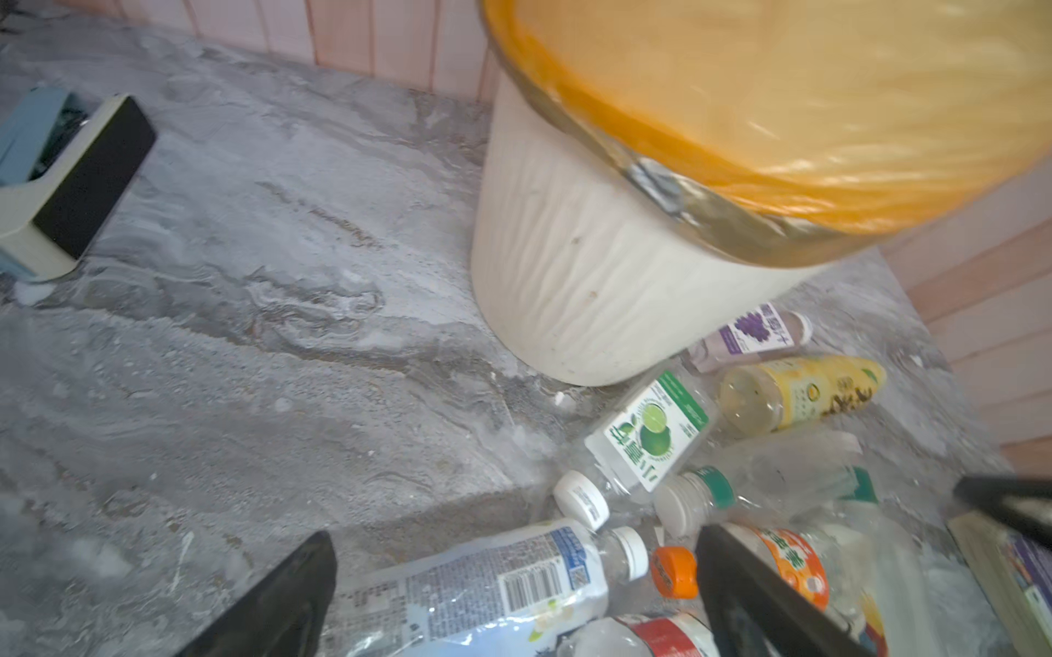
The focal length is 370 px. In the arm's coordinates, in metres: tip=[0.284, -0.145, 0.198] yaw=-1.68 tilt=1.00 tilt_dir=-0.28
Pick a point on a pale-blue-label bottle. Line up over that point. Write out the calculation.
Pale-blue-label bottle: pixel (484, 586)
Going straight down, the gripper lands at: (447, 559)
Gap right in the image ≈ 0.019 m
Gap up in the image ≈ -0.012 m
Image right, in the arm's axes = (cos(yaw), sin(yaw)) = (cos(-1.68), sin(-1.68)) = (-0.109, -0.994)
Image up, in the arm's axes = (-sin(yaw), cos(yaw)) = (0.994, -0.109)
Move = gap right × image right + gap up × image up = 0.019 × (-0.109, -0.994) + (-0.012) × (0.994, -0.109) = (-0.014, -0.018) m
Goal = tip + move = (0.284, -0.145) + (-0.014, -0.018) = (0.270, -0.163) m
Distance to move = √((-0.014)² + (-0.018)²) = 0.023 m
Already lined up (within 0.02 m)? 0.023 ≥ 0.02, so no
